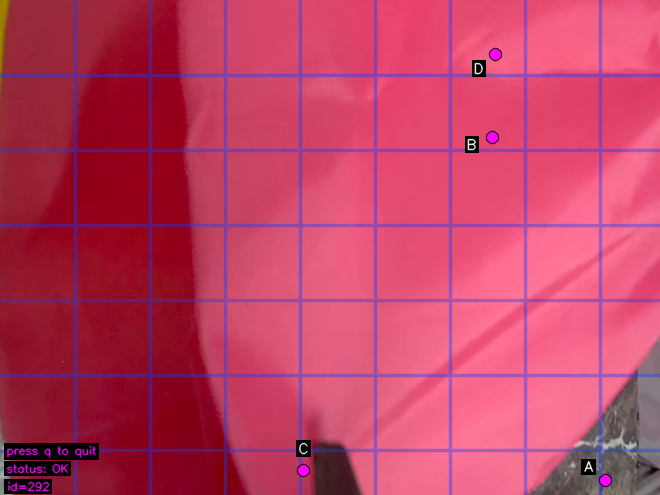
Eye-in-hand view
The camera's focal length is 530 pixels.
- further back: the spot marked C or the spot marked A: The spot marked A
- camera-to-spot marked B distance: 10.3 centimetres
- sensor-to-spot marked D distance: 9.9 centimetres
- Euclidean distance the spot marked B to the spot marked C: 6.5 centimetres
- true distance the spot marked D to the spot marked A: 73.7 centimetres
